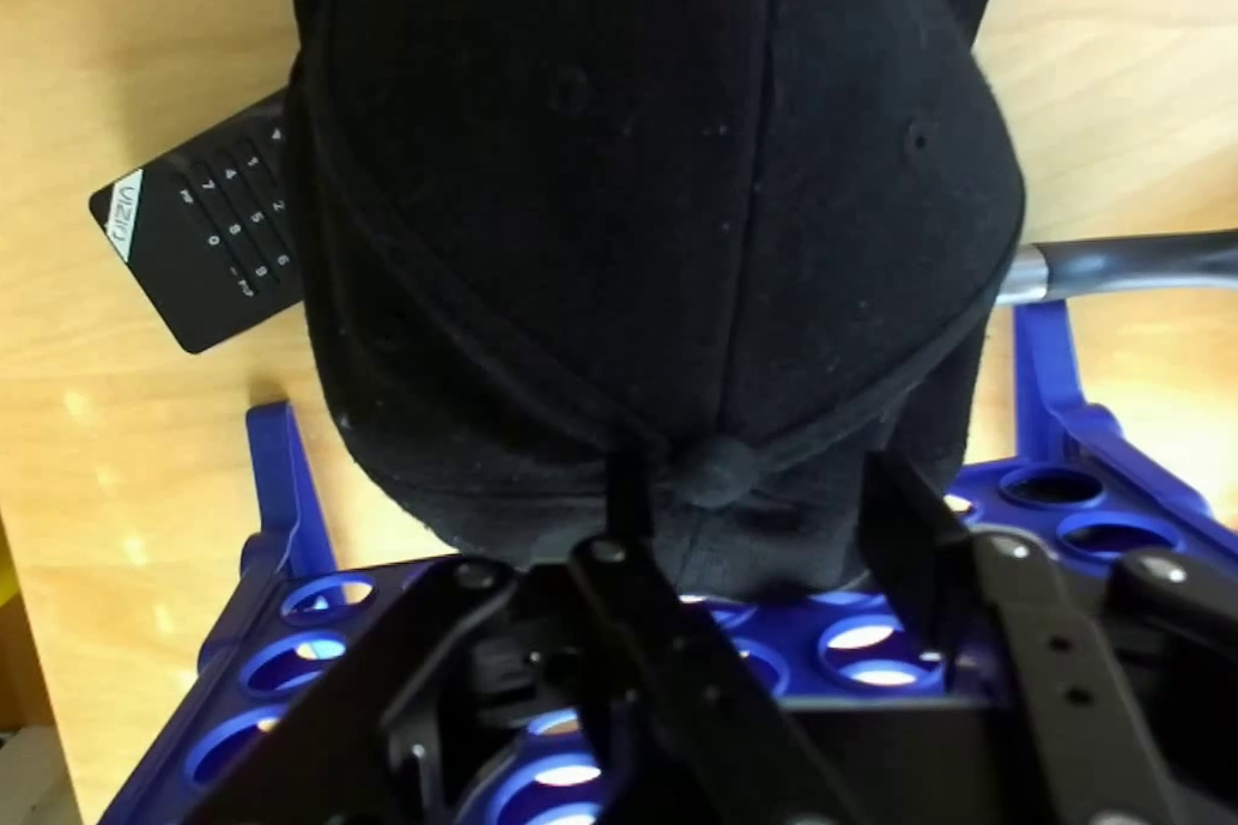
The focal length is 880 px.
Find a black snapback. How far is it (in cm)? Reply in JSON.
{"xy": [657, 176], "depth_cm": 15.1}
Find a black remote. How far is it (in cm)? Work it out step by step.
Position in the image: (189, 216)
Opposite edges: (182, 145), (274, 314)
Size in pixels = sqrt((274 - 182)**2 + (314 - 145)**2) = 192 px
Physical size ~ 5.5 cm
Depth = focal length * physical size / size in pixels = 880 * 5.5 / 192 = 25.2 cm
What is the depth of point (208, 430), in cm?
30.9
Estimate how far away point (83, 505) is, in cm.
31.7
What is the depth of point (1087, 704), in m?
0.087
